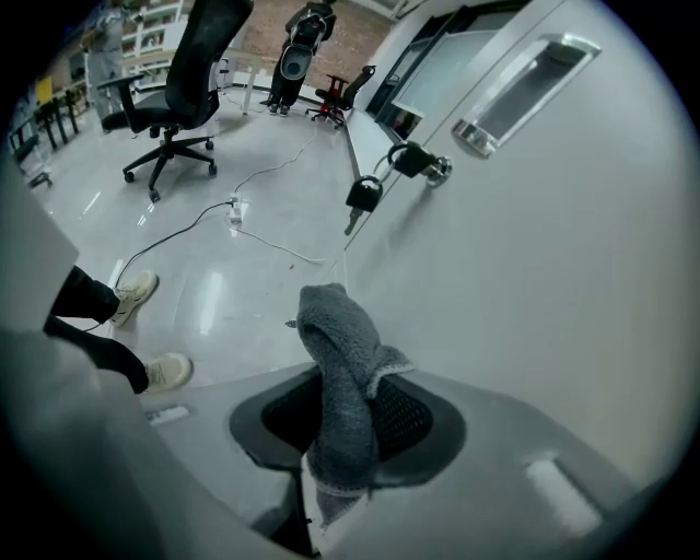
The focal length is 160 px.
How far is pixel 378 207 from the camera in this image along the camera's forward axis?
0.145 metres

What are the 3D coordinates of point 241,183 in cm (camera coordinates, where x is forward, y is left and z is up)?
(79.2, 65.0, 57.8)

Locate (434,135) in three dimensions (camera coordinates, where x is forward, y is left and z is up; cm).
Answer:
(8.5, -5.8, 10.1)

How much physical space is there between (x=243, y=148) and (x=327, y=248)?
1.121 metres

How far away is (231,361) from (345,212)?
99.7cm

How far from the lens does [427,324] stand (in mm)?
80

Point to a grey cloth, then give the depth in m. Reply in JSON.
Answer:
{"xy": [340, 362], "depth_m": 0.087}

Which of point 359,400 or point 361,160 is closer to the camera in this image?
point 359,400

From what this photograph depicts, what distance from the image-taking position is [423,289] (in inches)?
3.40

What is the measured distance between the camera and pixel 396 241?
117 millimetres

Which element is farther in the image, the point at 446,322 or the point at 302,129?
the point at 302,129

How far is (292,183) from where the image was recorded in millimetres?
968

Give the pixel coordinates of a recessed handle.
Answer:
(525,89)

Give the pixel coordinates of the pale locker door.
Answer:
(525, 253)

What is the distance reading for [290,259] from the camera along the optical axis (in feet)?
2.377

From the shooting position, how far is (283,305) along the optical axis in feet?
2.045

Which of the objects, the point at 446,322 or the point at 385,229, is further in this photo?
the point at 385,229

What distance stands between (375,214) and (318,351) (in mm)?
127

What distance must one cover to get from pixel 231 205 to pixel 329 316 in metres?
0.898

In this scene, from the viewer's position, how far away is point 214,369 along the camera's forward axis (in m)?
0.421
